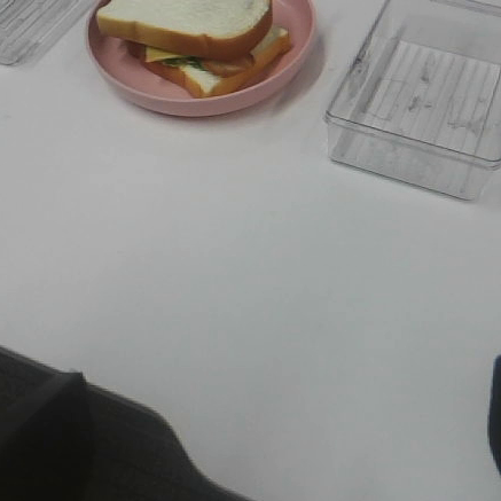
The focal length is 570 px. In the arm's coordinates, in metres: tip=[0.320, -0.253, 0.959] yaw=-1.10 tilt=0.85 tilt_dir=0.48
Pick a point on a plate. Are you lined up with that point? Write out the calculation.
Plate: pixel (140, 86)
Where the gripper would land if lowered straight down: (276, 500)
Gap right in the picture ≈ -0.117 m
Gap up in the picture ≈ 0.336 m
Picture right, in the arm's axes = (cos(yaw), sin(yaw)) = (cos(-1.10), sin(-1.10)) = (0.454, -0.891)
Picture up, in the arm's axes = (-sin(yaw), cos(yaw)) = (0.891, 0.454)
Move = gap right × picture right + gap up × picture up = -0.117 × (0.454, -0.891) + 0.336 × (0.891, 0.454) = (0.246, 0.257) m
Target = tip + move = (0.320, -0.253) + (0.246, 0.257) = (0.566, 0.004) m
Distance to move = √(0.246² + 0.257²) = 0.356 m
Lined up (within 0.02 m)? 0.356 ≥ 0.02, so no
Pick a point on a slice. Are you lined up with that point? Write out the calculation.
Slice: pixel (209, 29)
Where the gripper would land if lowered straight down: (276, 500)
Gap right in the picture ≈ -0.053 m
Gap up in the picture ≈ 0.351 m
Picture right, in the arm's axes = (cos(yaw), sin(yaw)) = (cos(-1.10), sin(-1.10)) = (0.454, -0.891)
Picture up, in the arm's axes = (-sin(yaw), cos(yaw)) = (0.891, 0.454)
Move = gap right × picture right + gap up × picture up = -0.053 × (0.454, -0.891) + 0.351 × (0.891, 0.454) = (0.289, 0.207) m
Target = tip + move = (0.320, -0.253) + (0.289, 0.207) = (0.609, -0.046) m
Distance to move = √(0.289² + 0.207²) = 0.355 m
Lined up (within 0.02 m)? 0.355 ≥ 0.02, so no
